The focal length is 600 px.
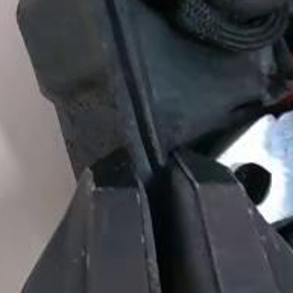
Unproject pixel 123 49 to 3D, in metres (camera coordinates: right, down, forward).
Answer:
(-0.004, -0.015, 0.095)

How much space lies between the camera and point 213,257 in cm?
6.9

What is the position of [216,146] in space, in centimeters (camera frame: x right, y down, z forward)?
(1.3, 0.0, 11.1)

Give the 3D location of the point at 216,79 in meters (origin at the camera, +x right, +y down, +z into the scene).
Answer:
(0.013, -0.012, 0.113)

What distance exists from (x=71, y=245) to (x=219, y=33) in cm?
5.2

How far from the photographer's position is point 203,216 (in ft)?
0.25

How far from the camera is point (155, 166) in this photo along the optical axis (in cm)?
9.4

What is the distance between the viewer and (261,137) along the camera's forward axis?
4.52 inches

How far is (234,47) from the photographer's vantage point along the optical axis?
0.365 feet

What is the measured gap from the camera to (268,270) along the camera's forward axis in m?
0.07

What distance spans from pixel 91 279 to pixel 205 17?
0.06m

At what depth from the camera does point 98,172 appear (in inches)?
3.37

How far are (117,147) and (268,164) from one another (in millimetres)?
33

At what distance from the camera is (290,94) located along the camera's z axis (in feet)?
0.41

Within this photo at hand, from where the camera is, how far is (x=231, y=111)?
0.12m
